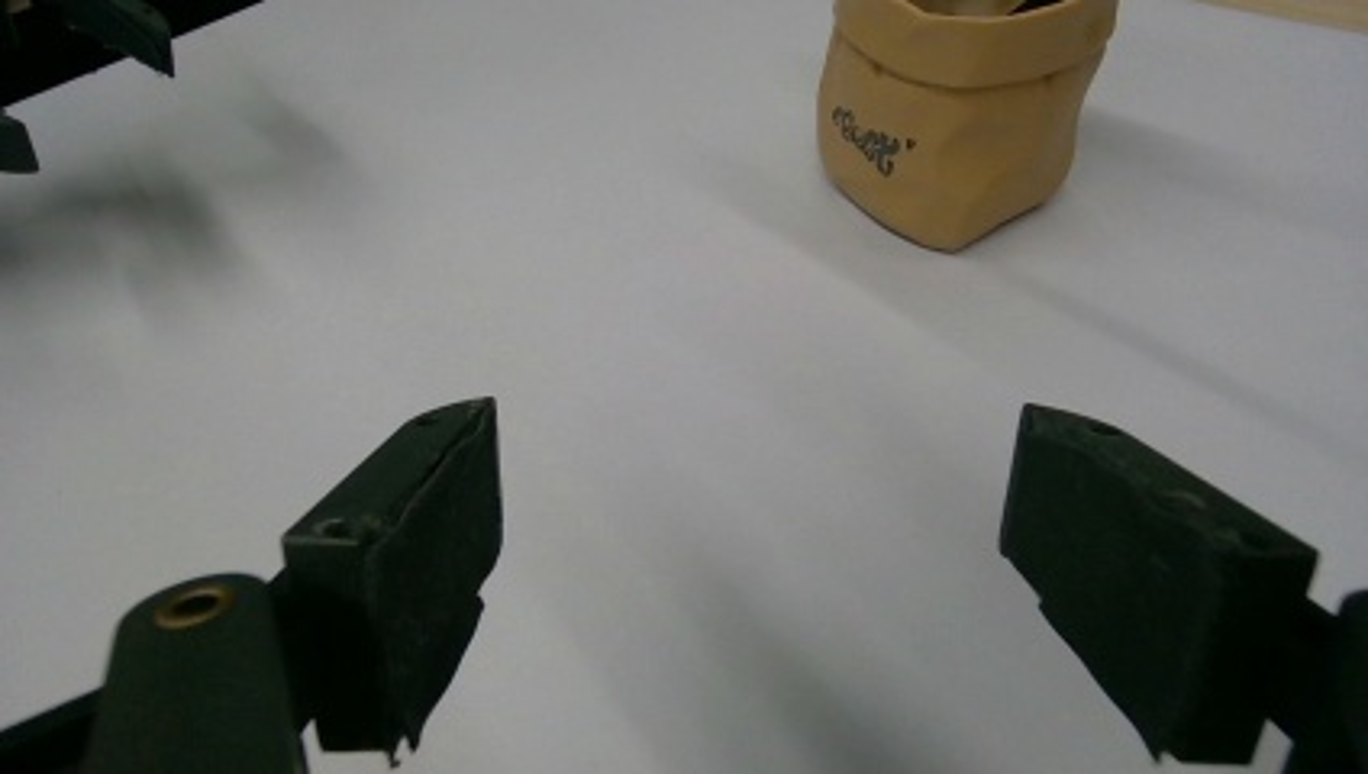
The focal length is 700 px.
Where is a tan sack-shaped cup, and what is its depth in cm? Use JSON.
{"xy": [956, 75], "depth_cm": 18.0}
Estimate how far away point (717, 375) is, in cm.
21.0
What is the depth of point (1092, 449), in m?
0.08
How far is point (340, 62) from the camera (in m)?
0.40
